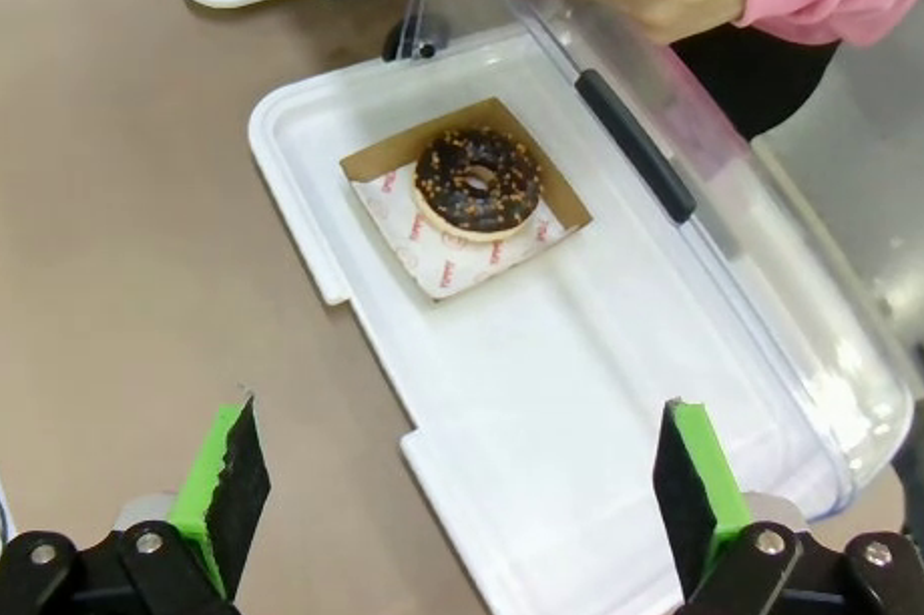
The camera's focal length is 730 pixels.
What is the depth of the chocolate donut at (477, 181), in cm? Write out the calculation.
True span ≈ 9.1 cm
Edges: (414, 184), (539, 184)
Span in the image = 539 − 414 = 125 px
Depth = focal length × true span ÷ span in the image = 730 × 9.1 ÷ 125 = 53.1 cm
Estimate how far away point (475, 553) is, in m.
0.406
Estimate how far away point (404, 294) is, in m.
0.498
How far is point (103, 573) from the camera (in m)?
0.086
